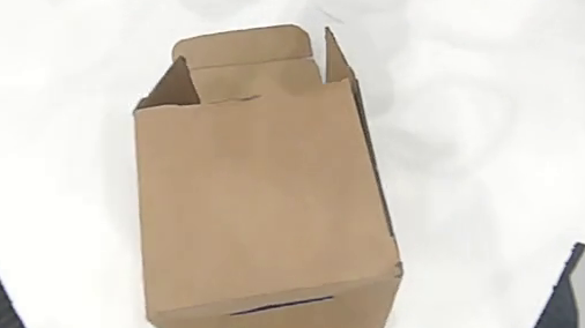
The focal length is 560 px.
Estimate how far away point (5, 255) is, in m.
0.267
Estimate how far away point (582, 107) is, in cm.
29.3
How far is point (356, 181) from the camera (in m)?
0.185
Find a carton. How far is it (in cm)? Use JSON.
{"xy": [267, 216], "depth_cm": 18.1}
